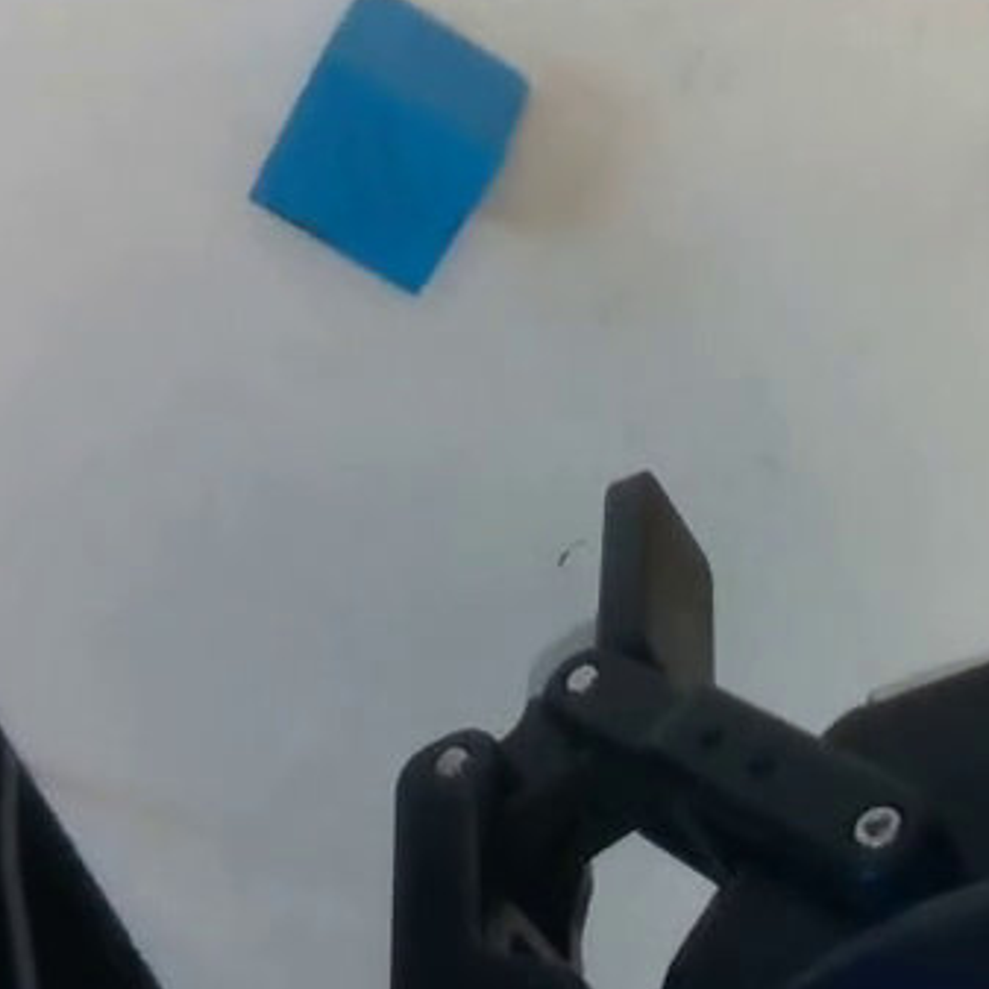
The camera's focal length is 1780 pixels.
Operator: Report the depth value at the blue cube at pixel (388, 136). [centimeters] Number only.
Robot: 44.7
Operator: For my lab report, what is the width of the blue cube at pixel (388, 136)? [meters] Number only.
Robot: 0.049
